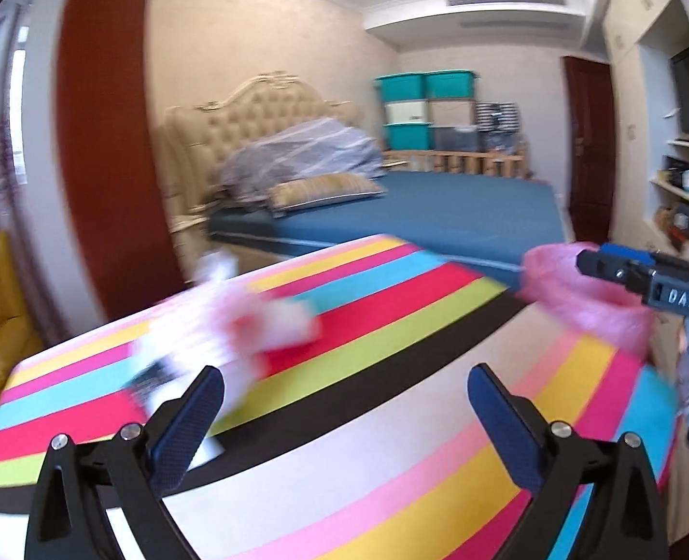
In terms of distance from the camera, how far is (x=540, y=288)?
319 mm

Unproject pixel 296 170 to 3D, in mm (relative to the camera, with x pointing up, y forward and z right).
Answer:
(664, 1719, -294)

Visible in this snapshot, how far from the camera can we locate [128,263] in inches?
23.38

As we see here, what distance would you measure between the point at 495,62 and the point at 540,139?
118.6 cm

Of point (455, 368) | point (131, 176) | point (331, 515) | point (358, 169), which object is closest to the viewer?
point (331, 515)

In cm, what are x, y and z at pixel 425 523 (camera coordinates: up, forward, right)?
(-14.8, 13.1, 4.9)

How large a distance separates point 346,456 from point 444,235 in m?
0.858

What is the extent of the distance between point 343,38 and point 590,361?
12.070 ft

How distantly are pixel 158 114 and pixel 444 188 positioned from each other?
187.1cm

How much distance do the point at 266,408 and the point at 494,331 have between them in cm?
23.9

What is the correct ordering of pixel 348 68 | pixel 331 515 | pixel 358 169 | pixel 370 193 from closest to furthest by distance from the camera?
pixel 331 515 → pixel 370 193 → pixel 358 169 → pixel 348 68

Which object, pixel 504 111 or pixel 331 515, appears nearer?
pixel 331 515

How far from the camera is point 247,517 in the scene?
142 mm

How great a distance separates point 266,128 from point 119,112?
5.630 ft

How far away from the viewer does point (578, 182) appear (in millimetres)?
2602

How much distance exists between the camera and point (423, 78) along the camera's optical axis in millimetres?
2753

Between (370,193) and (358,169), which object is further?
(358,169)

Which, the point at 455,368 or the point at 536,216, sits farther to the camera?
the point at 536,216

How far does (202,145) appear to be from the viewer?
165.3cm

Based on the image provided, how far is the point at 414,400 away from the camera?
8.83 inches

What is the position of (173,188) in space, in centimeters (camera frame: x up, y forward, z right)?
(60.1, 165.6, -112.1)

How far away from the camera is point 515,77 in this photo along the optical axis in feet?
8.781

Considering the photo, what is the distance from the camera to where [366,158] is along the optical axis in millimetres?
2107
